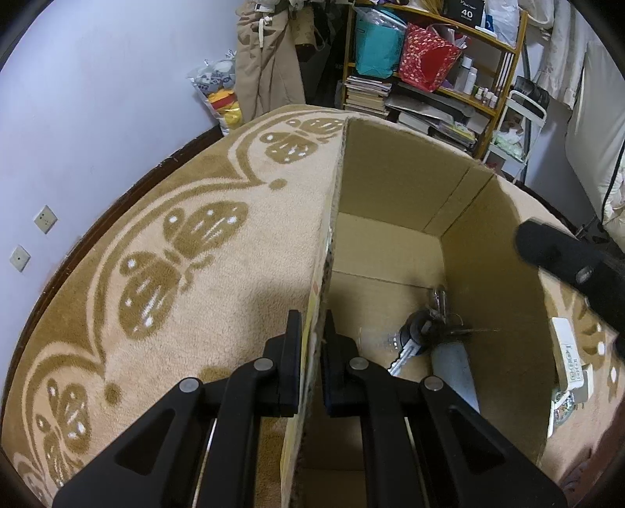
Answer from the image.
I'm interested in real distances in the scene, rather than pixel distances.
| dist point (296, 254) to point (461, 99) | 99 centimeters |
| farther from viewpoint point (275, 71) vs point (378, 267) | Point (275, 71) |
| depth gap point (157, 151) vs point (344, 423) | 71 centimeters |
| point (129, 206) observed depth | 83 centimeters |
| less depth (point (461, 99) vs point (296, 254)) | Point (296, 254) |
